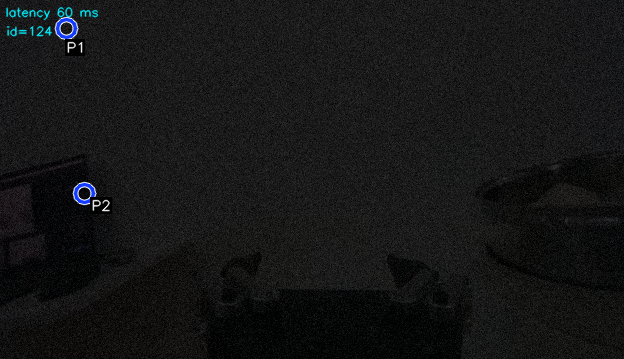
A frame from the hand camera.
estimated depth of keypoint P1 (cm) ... 80.5
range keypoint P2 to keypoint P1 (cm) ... 41.9
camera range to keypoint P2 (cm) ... 81.0
